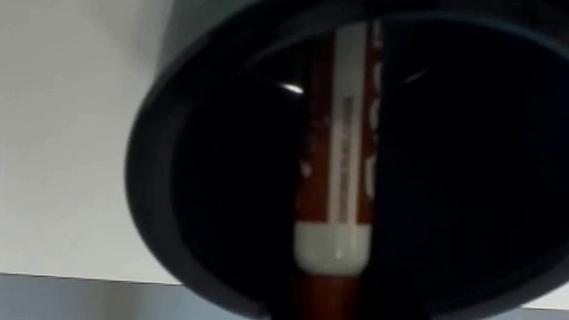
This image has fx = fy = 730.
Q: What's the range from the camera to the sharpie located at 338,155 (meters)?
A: Depth: 0.16 meters.
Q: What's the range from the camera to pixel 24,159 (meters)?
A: Depth: 0.25 meters.
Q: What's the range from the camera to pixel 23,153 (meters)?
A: Depth: 0.25 meters.
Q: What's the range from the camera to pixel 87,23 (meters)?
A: Depth: 0.22 meters.
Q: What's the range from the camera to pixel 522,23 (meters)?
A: Depth: 0.12 meters.
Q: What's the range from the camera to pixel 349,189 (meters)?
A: Depth: 0.16 meters.
